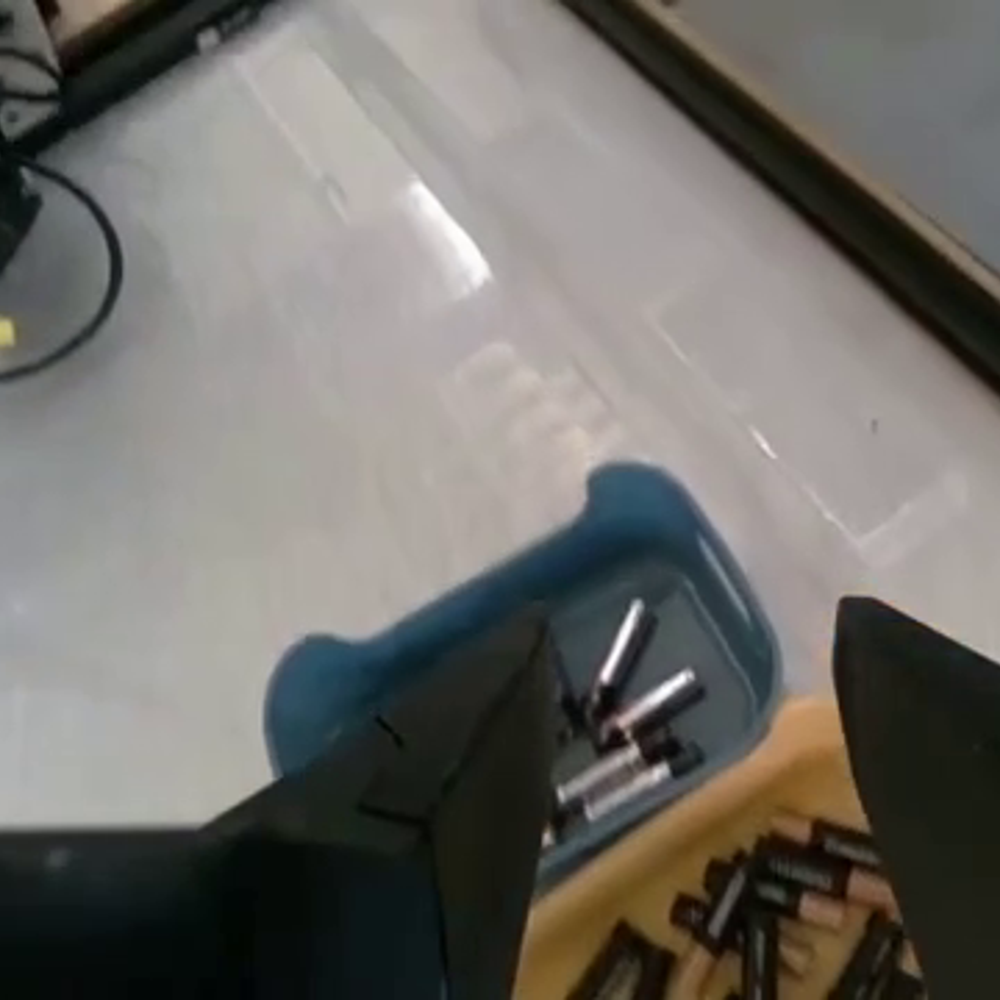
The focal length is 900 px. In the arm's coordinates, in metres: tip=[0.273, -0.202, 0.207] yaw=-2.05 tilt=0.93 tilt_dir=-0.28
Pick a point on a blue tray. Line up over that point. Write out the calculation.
Blue tray: at (637, 551)
Spot straight below the gripper: (817, 886)
Offset right in the image ~ -0.050 m
Offset up in the image ~ 0.116 m
Image right, in the arm's axes = (cos(yaw), sin(yaw)) = (cos(-2.05), sin(-2.05)) = (-0.461, -0.887)
Image up, in the arm's axes = (-sin(yaw), cos(yaw)) = (0.887, -0.461)
Move = offset right * image right + offset up * image up = -0.050 * (-0.461, -0.887) + 0.116 * (0.887, -0.461) = (0.126, -0.009) m
Goal = tip + move = (0.273, -0.202) + (0.126, -0.009) = (0.399, -0.211) m
Length of the move = sqrt(0.126**2 + (-0.009)**2) = 0.126 m
Already lined up (within 0.02 m)? 0.126 >= 0.02, so no
